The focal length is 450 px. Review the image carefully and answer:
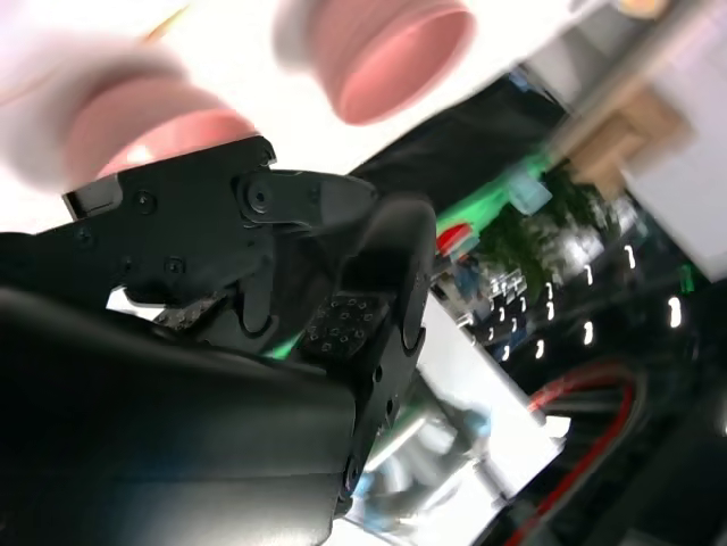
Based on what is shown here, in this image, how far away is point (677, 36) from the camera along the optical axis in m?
1.462

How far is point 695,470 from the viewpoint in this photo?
9.883 ft

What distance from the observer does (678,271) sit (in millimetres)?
4183

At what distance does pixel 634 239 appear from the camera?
4247 mm

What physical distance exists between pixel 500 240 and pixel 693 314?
2.054 metres

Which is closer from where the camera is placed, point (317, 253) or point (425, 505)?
point (317, 253)

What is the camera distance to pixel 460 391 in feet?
6.389

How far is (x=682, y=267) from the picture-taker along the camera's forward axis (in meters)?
4.130

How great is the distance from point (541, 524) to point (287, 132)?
4050mm

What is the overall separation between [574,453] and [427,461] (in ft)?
9.259

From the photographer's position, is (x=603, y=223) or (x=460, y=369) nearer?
(x=460, y=369)

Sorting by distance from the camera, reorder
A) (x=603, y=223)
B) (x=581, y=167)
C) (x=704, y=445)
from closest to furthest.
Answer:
(x=581, y=167) → (x=704, y=445) → (x=603, y=223)

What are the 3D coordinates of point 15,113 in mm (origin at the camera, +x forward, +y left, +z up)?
(224, 178, 83)

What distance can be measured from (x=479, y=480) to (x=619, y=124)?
1601 millimetres

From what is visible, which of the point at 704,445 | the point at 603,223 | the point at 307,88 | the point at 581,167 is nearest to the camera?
the point at 307,88

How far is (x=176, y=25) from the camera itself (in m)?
0.248

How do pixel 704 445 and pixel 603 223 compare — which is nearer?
pixel 704 445

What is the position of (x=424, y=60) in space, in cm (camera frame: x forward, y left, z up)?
(36.4, -4.7, 17.6)

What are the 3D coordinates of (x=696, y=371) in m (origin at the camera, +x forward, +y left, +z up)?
(3.615, -2.697, -0.776)

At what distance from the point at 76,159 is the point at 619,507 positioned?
396.2 centimetres

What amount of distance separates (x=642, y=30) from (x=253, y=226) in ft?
6.530

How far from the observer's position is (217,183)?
0.371ft

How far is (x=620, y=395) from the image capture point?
4.078 m
